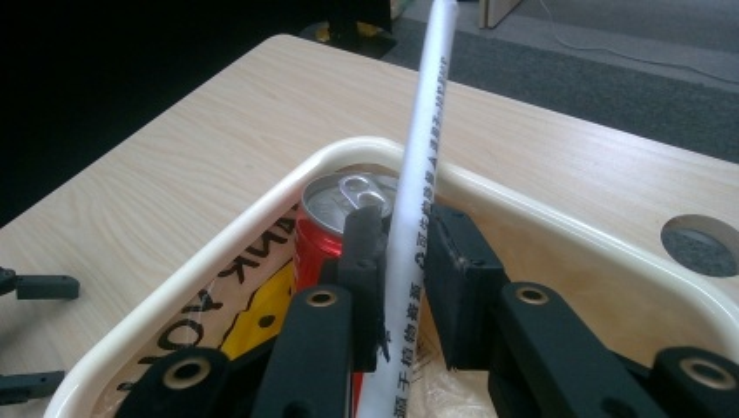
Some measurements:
### i need the depth for the red can at (326,216)
[A] 12.0cm [B] 6.1cm [C] 46.6cm [D] 23.6cm
[A] 12.0cm

### pixel (718,316) or the cream basket at (262,216) nearer to camera
[A] the cream basket at (262,216) [B] pixel (718,316)
[B] pixel (718,316)

### Find the distance between pixel (168,39) and the camera.
[A] 100.4cm [B] 142.2cm [C] 285.2cm [D] 201.4cm
[A] 100.4cm

### distance from camera to pixel (265,256)?
[A] 1.9cm [B] 3.9cm [C] 16.4cm [D] 8.0cm
[C] 16.4cm

